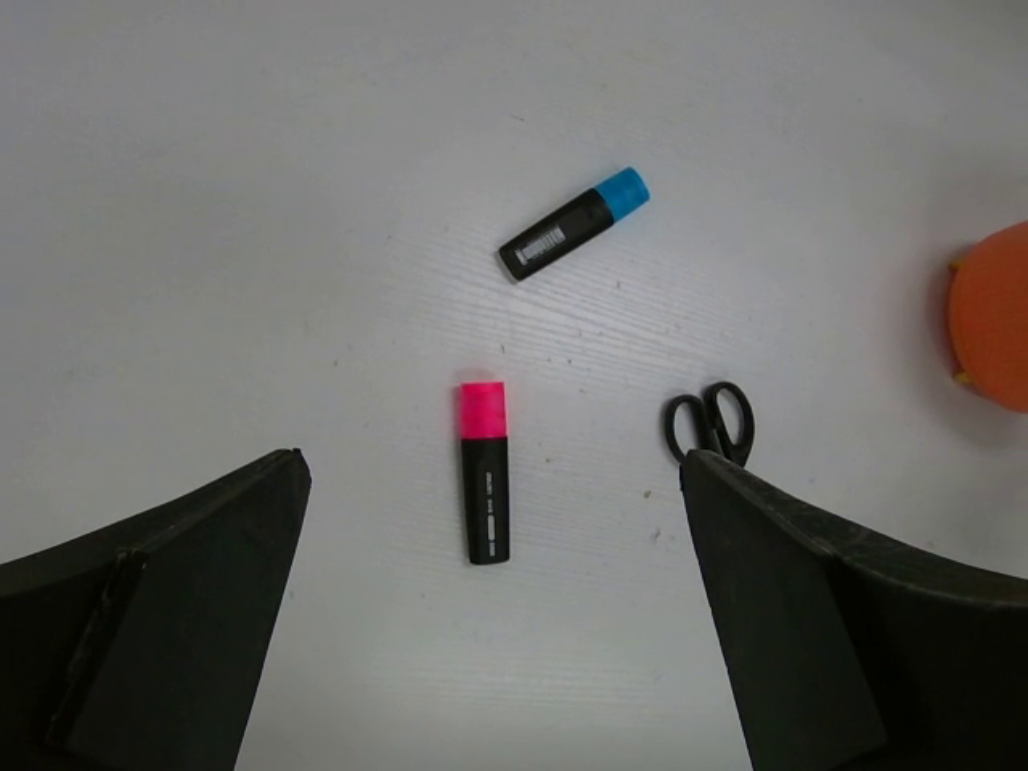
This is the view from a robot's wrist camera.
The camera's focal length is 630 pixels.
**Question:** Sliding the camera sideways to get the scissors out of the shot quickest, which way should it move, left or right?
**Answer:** left

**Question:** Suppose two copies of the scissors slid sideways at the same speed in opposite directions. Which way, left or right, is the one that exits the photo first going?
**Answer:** right

